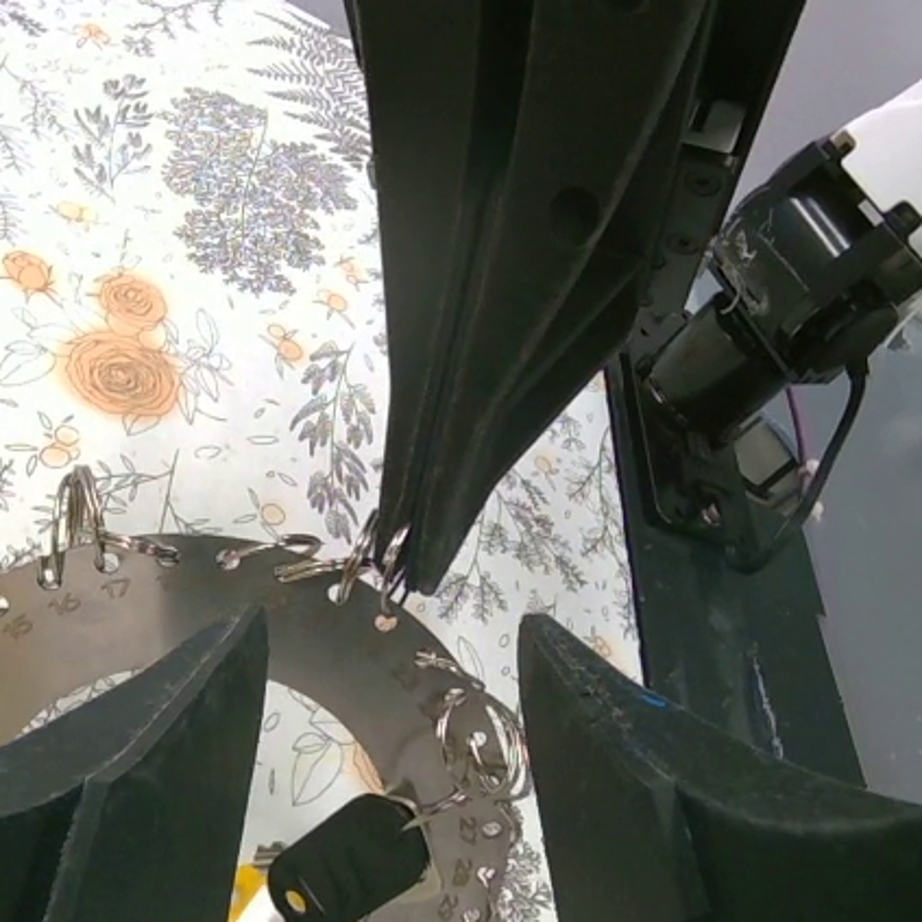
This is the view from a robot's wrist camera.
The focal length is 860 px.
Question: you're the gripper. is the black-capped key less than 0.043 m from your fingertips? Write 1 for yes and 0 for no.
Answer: 0

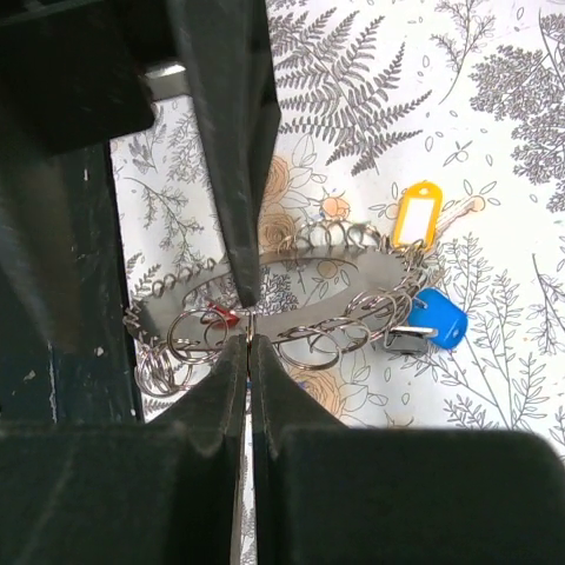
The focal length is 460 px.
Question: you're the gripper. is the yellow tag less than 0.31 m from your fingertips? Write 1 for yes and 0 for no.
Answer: 1

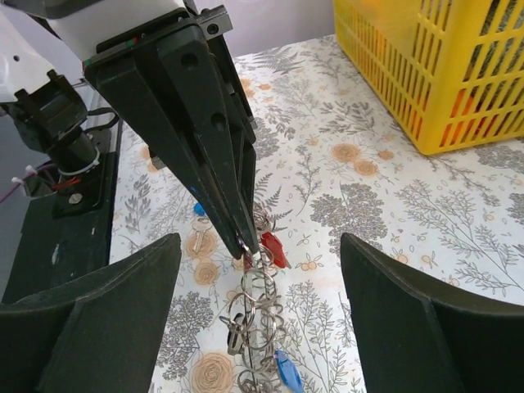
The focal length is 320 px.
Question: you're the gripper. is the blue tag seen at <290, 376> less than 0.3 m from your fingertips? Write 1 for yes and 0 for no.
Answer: 1

